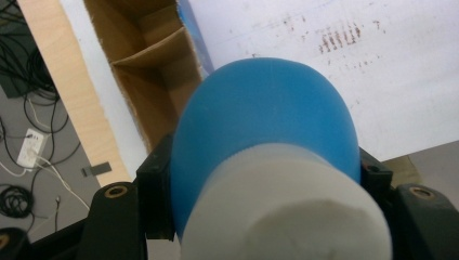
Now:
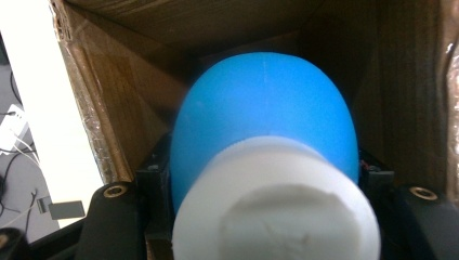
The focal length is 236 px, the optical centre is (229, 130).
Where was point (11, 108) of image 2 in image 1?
[28, 132]
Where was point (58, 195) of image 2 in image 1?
[95, 161]
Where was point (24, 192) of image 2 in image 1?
[49, 200]
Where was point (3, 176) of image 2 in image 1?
[29, 189]
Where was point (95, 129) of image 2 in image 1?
[124, 94]
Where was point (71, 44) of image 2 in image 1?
[116, 75]
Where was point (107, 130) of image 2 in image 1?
[126, 95]
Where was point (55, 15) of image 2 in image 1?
[111, 69]
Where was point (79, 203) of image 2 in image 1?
[108, 163]
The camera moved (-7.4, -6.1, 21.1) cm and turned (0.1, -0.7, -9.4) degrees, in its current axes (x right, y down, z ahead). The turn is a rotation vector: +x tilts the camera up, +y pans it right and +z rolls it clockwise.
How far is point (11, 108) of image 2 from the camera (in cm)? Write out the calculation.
Match in image 1: (28, 132)
Lens distortion: small
Corrected for the turn = (28, 132) rotated by (-0.1, 0.7, 9.4) degrees = (35, 100)
Disparity in x = 35 - 11 = 24 px
Pixels from centre = 35 - 229 = -194 px
Depth = (focal length * move right - pixels from centre * move ahead) / disparity = (236 * (-7.4) - (-194) * 21.1) / 24 = (-1746.4 - (-4093.4)) / 24 = 2347 / 24 = 97.8 cm
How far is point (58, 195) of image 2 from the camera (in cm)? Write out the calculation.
Match in image 1: (95, 161)
Lens distortion: small
Corrected for the turn = (95, 161) rotated by (-0.1, 0.7, 9.4) degrees = (95, 139)
Disparity in y = 139 - 195 = -56 px
Pixels from centre = 139 - 130 = 9 px
Depth = (focal length * move down - pixels from centre * move ahead) / disparity = (236 * (-6.1) - 9 * 21.1) / (-56) = (-1439.6 - 189.9) / (-56) = -1629.5 / (-56) = 29.1 cm
